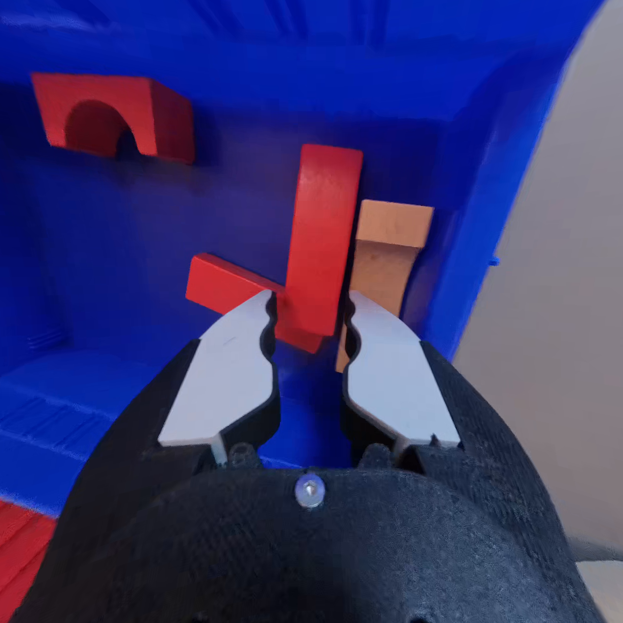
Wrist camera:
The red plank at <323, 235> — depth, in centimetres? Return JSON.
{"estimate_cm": 12.9}

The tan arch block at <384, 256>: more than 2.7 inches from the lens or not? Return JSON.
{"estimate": true}

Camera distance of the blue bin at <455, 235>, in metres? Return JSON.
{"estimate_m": 0.097}

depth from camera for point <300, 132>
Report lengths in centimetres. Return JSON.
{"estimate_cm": 13.5}

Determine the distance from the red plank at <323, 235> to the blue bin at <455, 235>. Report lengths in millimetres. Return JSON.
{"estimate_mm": 58}

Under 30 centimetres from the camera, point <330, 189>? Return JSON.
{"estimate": true}

